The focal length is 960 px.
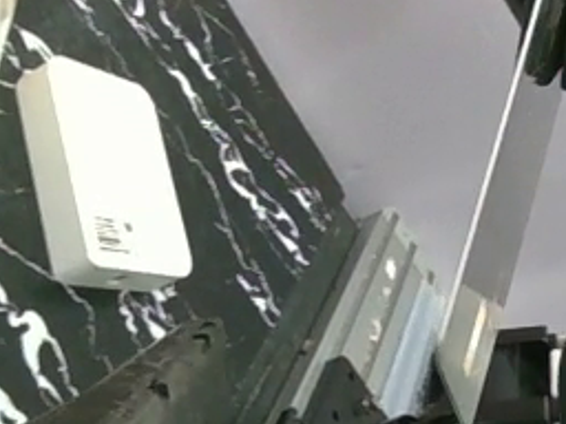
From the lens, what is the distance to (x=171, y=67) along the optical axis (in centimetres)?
57.4

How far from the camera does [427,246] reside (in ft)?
2.502

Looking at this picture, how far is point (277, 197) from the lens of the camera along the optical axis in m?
0.620

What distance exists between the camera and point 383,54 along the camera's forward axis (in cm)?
68.8

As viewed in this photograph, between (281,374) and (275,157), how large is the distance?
16.1cm

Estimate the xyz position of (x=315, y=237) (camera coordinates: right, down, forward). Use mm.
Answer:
(23, 17, 643)

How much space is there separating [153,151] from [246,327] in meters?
0.114

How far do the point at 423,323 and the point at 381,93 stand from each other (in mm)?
177

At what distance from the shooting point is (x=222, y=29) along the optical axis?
0.649m

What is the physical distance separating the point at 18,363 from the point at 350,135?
0.392 meters

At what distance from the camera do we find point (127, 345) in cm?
44.6

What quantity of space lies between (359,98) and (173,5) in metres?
0.167

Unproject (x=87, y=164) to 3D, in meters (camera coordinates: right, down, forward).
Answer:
(-0.085, -0.021, 0.438)

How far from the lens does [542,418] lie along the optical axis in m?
0.420

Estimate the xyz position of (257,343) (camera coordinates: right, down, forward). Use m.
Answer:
(-0.012, 0.073, 0.537)

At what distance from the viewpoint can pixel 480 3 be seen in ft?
2.136

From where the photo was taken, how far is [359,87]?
0.706m
